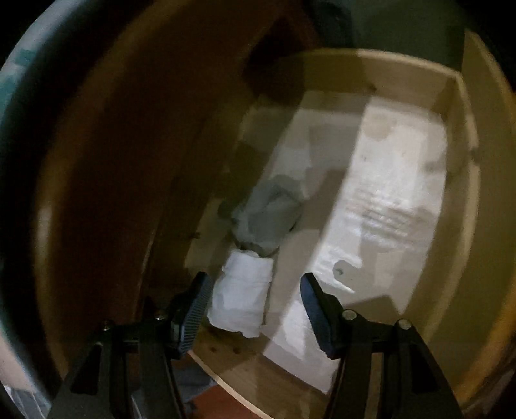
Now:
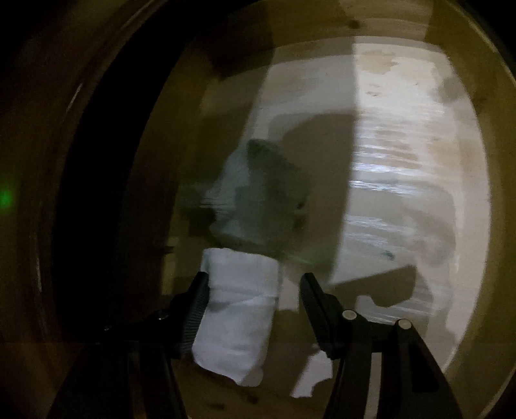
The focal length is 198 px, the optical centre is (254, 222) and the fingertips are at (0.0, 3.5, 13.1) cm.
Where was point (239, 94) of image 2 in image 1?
[270, 127]
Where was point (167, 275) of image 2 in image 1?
[190, 253]
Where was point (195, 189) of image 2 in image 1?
[225, 202]
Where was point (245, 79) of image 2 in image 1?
[277, 114]
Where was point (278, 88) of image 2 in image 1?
[298, 133]
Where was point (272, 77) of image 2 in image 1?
[296, 121]
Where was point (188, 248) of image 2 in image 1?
[211, 238]
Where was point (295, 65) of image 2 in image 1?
[315, 115]
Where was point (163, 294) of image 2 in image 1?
[185, 266]
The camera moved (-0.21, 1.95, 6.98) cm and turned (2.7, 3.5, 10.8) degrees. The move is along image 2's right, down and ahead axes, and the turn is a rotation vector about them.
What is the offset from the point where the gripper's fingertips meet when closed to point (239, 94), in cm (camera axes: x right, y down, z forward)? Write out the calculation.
Same point in image 1: (270, 127)
Lens distortion: too large to triangulate
Depth ≈ 16.9 cm
Right of the camera ≈ -1.5 cm
Down from the camera ≈ -12.9 cm
From the fingertips = (right, down, depth) - fingertips = (-1.5, -12.9, 16.9) - (0.0, 3.5, 13.1) = (-1.5, -16.4, 3.8) cm
Between the fingers? no
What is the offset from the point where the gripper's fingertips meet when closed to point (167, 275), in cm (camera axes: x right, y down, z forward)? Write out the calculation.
Same point in image 1: (190, 253)
Lens distortion: too large to triangulate
Depth ≈ 18.0 cm
Right of the camera ≈ -8.7 cm
Down from the camera ≈ 5.3 cm
From the fingertips = (right, down, depth) - fingertips = (-8.7, 5.3, 18.0) - (0.0, 3.5, 13.1) = (-8.7, 1.8, 4.9) cm
Between the fingers? no
